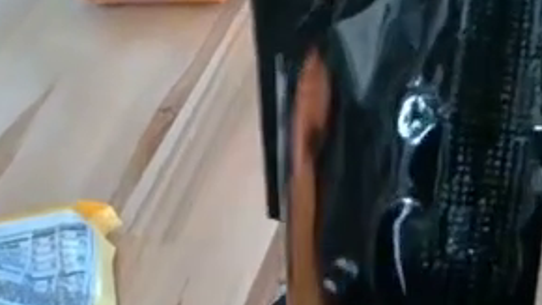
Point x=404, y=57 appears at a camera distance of 6.7 cm.
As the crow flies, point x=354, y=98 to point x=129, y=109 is 31.7 cm.
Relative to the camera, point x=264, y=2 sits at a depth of 12.1 cm.
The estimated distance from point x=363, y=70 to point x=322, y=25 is 0.8 cm.
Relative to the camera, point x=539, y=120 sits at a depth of 6.3 cm.
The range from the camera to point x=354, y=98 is 6.9 cm.
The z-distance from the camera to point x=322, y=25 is 7.3 cm.
